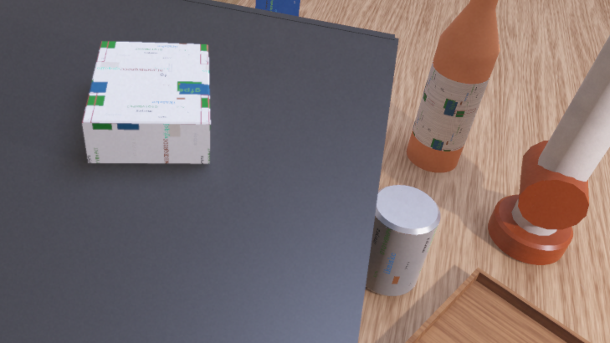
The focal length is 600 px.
Between the bottle at (458, 76) and the spot at (530, 99), how far is it in cm?
34.4
the camera and the bottle at (458, 76) more than 40 centimeters apart? Yes or no?
Yes.
For this image, determine the depth of the box at (149, 104). (Unit: cm)
32.9
Length of the straight line joining the spot at (165, 72) and the can at (400, 238) in cm?
34.4
